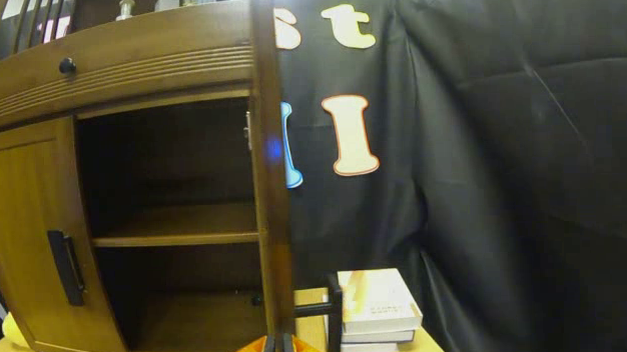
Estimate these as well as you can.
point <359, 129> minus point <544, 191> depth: 0.460 m.
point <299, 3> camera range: 1.167 m.
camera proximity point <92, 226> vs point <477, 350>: Point <92, 226>.
